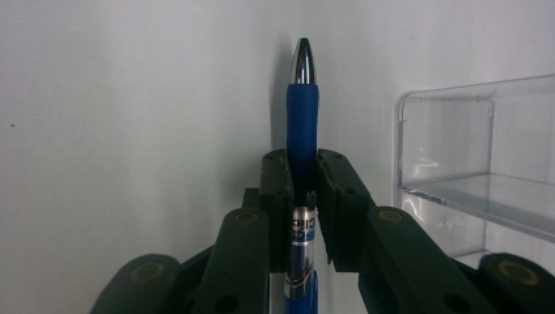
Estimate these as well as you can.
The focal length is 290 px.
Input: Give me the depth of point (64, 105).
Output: 8.9 centimeters
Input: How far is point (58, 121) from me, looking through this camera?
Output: 8.9 centimeters
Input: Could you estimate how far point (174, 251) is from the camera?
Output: 10.5 centimeters
